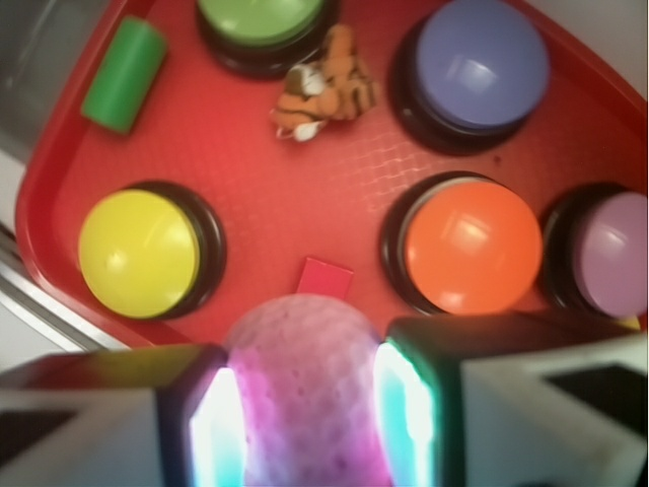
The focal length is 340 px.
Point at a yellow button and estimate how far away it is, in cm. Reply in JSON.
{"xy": [138, 244], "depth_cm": 17.5}
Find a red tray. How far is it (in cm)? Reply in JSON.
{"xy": [289, 200], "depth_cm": 20.0}
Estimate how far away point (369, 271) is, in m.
0.200
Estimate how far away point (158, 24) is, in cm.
19.5
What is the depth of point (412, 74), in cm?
16.9
